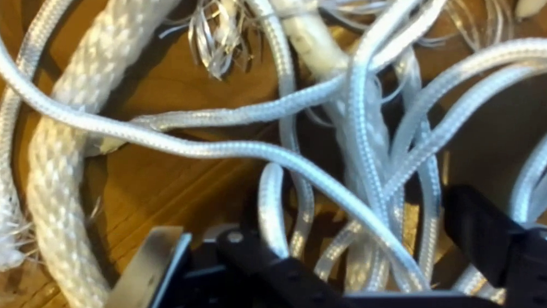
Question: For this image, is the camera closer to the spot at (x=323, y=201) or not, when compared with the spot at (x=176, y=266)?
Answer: No.

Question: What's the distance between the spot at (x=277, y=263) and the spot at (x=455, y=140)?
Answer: Approx. 96 millimetres.

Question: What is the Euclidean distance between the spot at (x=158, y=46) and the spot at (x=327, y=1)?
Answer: Approx. 66 millimetres.

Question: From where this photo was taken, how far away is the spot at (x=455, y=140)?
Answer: Approx. 156 millimetres.

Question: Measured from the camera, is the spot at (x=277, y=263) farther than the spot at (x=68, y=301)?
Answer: No.

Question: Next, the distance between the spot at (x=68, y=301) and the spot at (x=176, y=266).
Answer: Approx. 90 millimetres.

